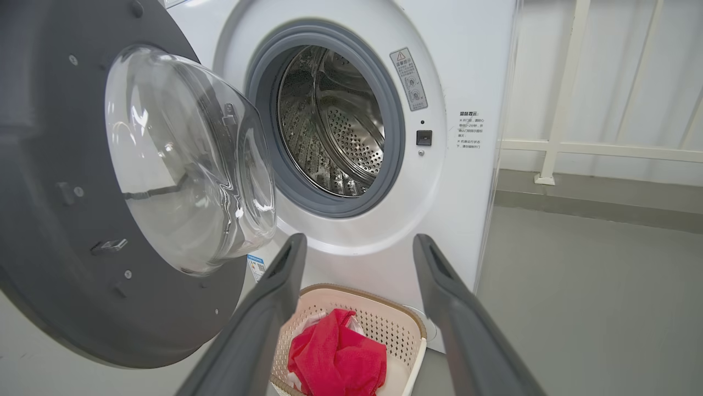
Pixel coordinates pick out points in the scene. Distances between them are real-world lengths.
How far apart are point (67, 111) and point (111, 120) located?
3.3 centimetres

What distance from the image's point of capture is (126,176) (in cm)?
22.4

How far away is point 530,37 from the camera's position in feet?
3.335

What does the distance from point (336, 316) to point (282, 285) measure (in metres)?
0.552

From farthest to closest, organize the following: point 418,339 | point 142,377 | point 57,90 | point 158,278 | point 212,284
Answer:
point 142,377 > point 418,339 > point 212,284 > point 158,278 > point 57,90

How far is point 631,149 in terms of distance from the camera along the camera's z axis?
961 millimetres

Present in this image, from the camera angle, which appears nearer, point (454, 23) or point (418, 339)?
point (454, 23)

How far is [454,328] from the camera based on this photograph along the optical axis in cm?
6.9

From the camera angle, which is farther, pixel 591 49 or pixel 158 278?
pixel 591 49

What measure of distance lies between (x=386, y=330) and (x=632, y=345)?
0.551 metres

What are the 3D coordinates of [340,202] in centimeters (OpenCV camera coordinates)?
(-1.7, -3.7, 55.6)

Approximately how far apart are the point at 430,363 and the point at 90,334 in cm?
57.7

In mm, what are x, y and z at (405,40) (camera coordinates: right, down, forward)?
(74, -237, 350)

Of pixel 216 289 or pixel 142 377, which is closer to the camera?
pixel 216 289

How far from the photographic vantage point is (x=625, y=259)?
80.0cm

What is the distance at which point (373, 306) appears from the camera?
0.583m

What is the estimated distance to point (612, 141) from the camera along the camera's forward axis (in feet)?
3.404

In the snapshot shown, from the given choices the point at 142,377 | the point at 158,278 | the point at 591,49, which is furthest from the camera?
the point at 591,49

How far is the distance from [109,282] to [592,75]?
4.932ft

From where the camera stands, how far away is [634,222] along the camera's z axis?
0.942 m

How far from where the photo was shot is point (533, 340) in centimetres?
60.5

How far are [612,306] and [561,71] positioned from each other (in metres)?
0.888

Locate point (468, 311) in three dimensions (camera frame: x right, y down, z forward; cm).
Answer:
(3.2, 2.4, 7.1)
